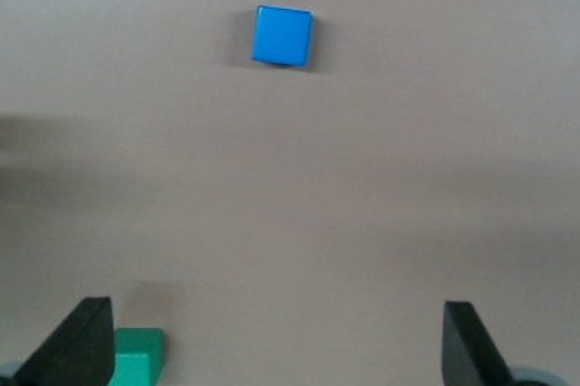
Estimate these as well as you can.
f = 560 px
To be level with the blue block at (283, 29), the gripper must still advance 0.358 metres.
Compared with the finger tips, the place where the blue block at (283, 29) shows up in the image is higher.
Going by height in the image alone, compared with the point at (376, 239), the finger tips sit lower.
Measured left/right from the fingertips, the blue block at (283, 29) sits 0.020 metres left.
